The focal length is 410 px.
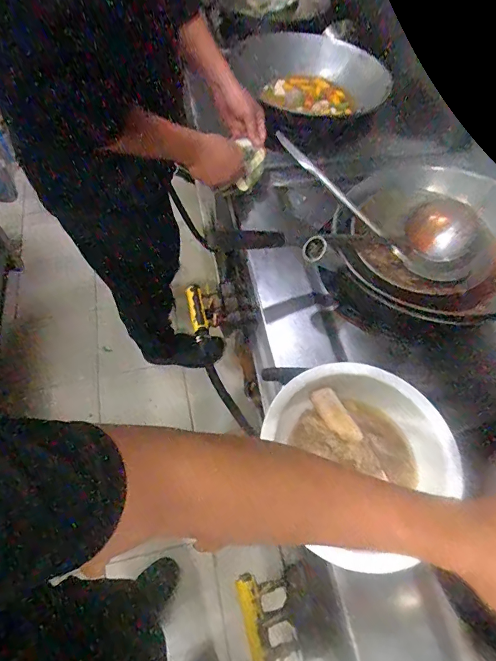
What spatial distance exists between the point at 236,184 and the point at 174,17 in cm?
27.2

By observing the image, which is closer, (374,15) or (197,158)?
(197,158)

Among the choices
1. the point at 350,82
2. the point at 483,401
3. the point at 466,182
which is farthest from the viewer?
the point at 350,82

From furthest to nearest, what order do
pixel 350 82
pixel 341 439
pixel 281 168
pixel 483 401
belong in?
pixel 350 82, pixel 281 168, pixel 483 401, pixel 341 439

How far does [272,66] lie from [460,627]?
1.185 meters

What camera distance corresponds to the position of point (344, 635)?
519mm

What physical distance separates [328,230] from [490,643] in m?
0.621

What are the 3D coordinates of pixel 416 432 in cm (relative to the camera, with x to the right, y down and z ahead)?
(22.0, 13.4, 53.9)

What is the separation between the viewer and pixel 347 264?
0.681m

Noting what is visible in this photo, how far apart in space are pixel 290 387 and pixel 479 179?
526 mm

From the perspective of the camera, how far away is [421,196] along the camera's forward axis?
761 mm

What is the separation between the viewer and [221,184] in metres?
0.771

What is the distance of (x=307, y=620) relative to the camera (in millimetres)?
531

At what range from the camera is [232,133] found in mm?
760

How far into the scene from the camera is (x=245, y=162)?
2.571 ft

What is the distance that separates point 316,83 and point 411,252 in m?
0.542

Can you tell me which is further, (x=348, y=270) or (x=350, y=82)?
(x=350, y=82)

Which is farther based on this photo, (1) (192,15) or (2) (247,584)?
(1) (192,15)

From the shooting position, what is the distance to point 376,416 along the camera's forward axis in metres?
0.549

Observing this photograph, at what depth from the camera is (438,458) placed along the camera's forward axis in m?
0.529

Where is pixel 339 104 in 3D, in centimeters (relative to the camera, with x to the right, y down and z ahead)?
(22.5, -55.3, 100.9)

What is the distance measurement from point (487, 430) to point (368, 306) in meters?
0.259

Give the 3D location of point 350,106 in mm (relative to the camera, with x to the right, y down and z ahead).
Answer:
(249, -543, 1000)
